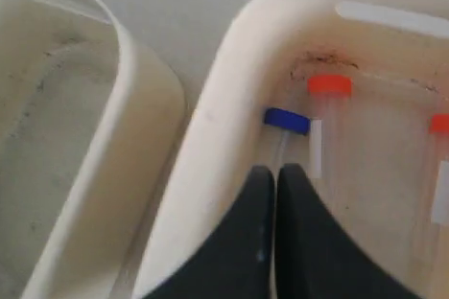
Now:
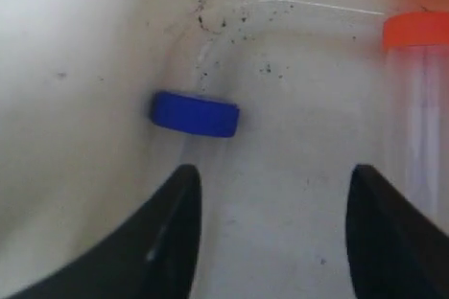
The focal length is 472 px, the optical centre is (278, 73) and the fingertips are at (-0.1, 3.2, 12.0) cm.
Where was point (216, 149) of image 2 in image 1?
[296, 140]
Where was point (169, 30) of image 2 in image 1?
[275, 78]
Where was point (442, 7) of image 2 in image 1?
[423, 78]
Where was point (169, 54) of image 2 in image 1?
[274, 89]
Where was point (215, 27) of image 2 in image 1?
[299, 78]
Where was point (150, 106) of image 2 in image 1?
[264, 115]
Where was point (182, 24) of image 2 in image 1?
[282, 75]
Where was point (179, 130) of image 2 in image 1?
[278, 127]
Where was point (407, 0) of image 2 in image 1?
[403, 75]
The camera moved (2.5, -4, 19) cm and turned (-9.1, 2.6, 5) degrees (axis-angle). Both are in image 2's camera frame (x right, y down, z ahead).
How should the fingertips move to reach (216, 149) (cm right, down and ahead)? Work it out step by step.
Same point in image 1: (296, 140)
Lens distortion: small
Corrected for the turn = (296, 140) rotated by (9.1, -2.6, -5) degrees = (277, 64)
Disparity in y = 64 − 149 = -85 px
Pixels from centre = 64 − 73 = -9 px
Depth = (focal length × move down − pixels from centre × move ahead) / disparity = (472 × (-4) − (-9) × 19) / (-85) = (-1888 − (-171)) / (-85) = -1717 / (-85) = 20.2 cm
Right of the camera = (x − centre x) × depth / focal length = (216 − 278) × 20.2 / 472 = -2.7 cm
Down from the camera = (y − centre y) × depth / focal length = (149 − 73) × 20.2 / 472 = 3.3 cm
From the fingertips = (right, down, depth) − fingertips = (-2.7, 3.3, 20.2) − (-0.1, 3.2, 12.0) = (-2.6, 0.1, 8.2) cm
Is that point where the fingertips would close? no
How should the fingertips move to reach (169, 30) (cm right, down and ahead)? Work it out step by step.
Same point in image 1: (275, 78)
Lens distortion: small
Corrected for the turn = (275, 78) rotated by (9.1, -2.6, -5) degrees = (251, 4)
Disparity in x = 251 − 169 = 82 px
Pixels from centre = 251 − 278 = -27 px
Depth = (focal length × move right − pixels from centre × move ahead) / disparity = (472 × 2.5 − (-27) × 19) / 82 = (1180 − (-513)) / 82 = 1693 / 82 = 20.6 cm
Right of the camera = (x − centre x) × depth / focal length = (169 − 278) × 20.6 / 472 = -4.8 cm
Down from the camera = (y − centre y) × depth / focal length = (30 − 73) × 20.6 / 472 = -1.9 cm
From the fingertips = (right, down, depth) − fingertips = (-4.8, -1.9, 20.6) − (-0.1, 3.2, 12.0) = (-4.7, -5.1, 8.6) cm
Is that point where the fingertips would close? no
